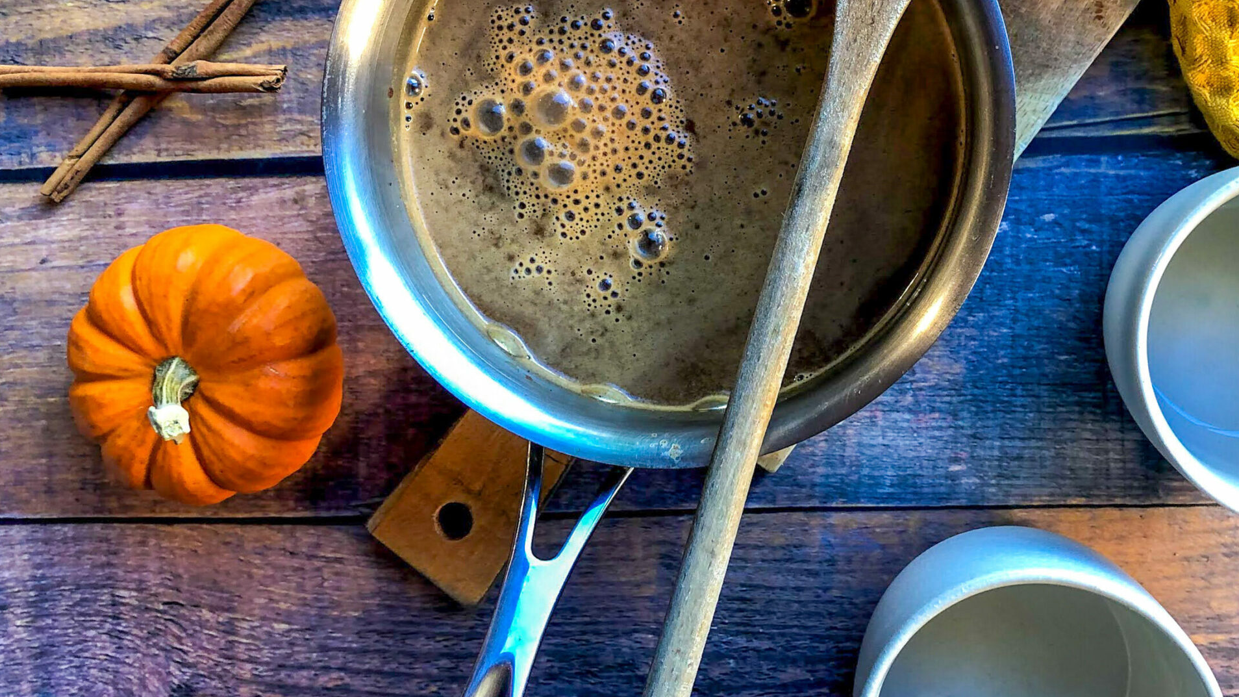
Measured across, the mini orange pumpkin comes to 0.069 m.
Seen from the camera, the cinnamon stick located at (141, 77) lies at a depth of 0.350 m.
